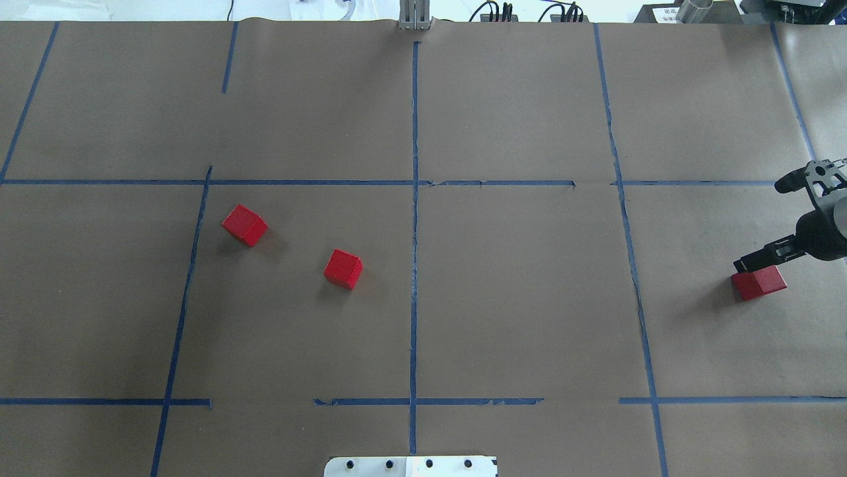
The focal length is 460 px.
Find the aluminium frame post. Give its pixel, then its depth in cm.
(414, 15), 99.1 cm
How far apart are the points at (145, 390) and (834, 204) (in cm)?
106.4
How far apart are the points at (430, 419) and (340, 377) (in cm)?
16.3
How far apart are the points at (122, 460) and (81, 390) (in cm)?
14.0
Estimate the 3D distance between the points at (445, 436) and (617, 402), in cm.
28.8
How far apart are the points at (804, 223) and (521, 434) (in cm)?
51.6
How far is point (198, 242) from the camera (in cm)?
85.2
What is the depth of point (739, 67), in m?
1.00
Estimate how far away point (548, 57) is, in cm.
101.2
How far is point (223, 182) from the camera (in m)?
0.90
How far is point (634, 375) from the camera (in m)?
0.78
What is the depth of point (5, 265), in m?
0.83
